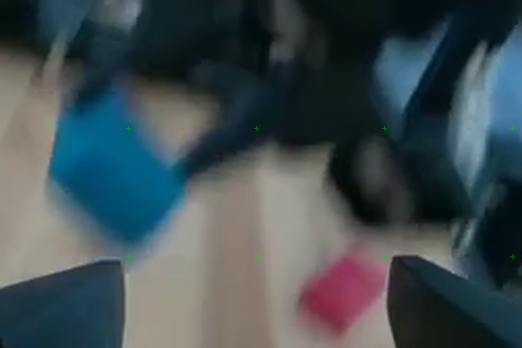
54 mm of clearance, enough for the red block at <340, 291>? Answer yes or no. Yes
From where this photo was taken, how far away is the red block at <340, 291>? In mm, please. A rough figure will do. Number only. 387
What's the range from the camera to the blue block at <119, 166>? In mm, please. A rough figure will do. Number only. 159
